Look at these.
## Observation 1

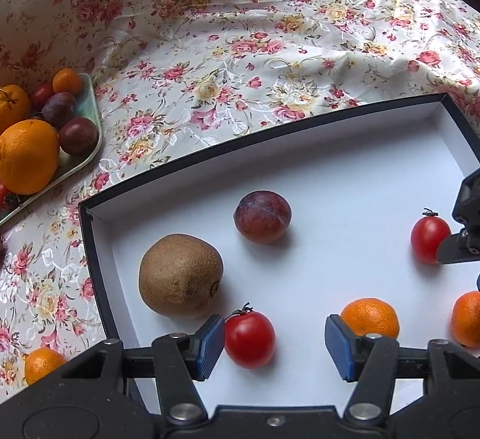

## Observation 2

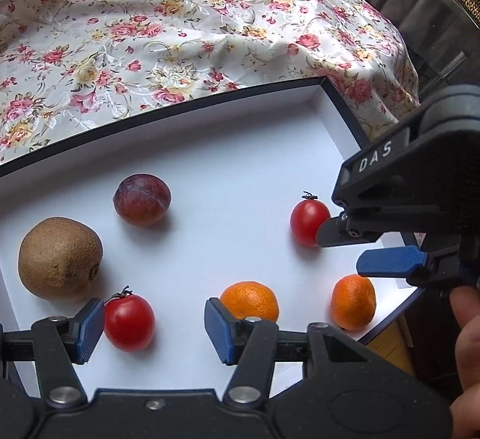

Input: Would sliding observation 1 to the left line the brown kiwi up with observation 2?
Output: yes
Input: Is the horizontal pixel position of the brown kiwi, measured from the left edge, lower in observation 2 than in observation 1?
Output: yes
